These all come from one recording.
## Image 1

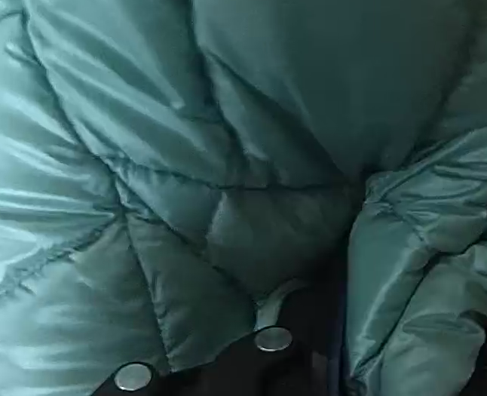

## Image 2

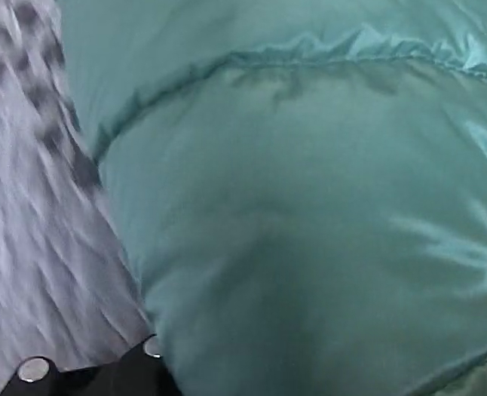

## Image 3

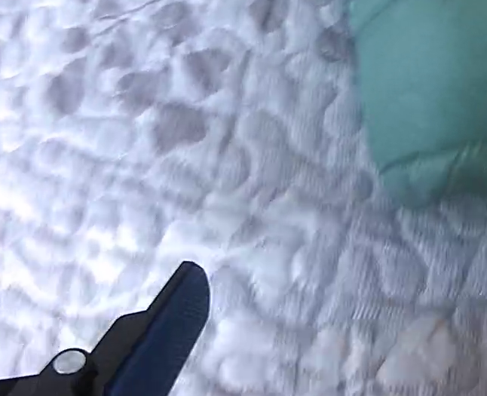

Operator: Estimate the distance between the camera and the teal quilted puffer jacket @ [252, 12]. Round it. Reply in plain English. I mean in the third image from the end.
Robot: Approximately 7 cm.
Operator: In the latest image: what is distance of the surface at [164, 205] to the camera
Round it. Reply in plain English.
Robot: That's 17 cm.
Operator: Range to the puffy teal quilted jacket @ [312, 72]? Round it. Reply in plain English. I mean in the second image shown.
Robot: Roughly 8 cm from the viewpoint.
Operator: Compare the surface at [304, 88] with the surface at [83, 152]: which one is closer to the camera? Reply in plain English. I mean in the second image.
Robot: The closer one is the surface at [304, 88].
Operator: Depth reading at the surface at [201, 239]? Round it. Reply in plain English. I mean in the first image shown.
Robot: It's 10 cm away.
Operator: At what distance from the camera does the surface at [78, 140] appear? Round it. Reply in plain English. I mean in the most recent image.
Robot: 18 cm or so.
